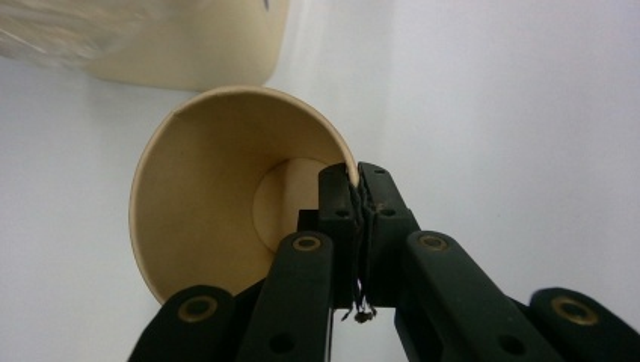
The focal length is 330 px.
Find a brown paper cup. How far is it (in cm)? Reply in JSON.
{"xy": [240, 148], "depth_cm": 16.2}
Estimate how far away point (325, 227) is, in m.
0.080
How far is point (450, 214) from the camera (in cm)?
19.4
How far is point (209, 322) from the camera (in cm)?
5.6
